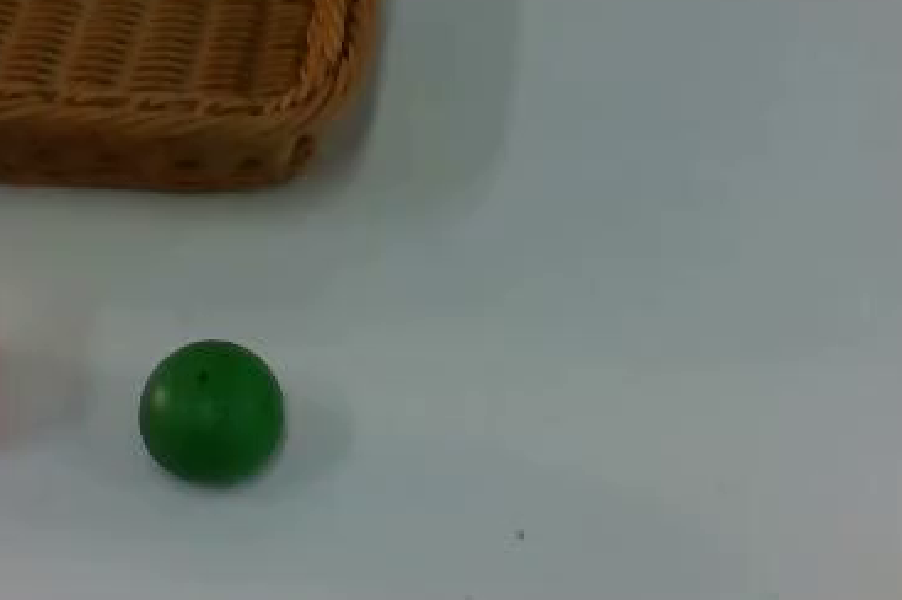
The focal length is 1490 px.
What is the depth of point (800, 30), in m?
0.58
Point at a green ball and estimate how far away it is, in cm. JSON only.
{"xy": [212, 414], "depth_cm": 43.7}
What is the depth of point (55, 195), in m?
0.55
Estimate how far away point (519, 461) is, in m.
0.46
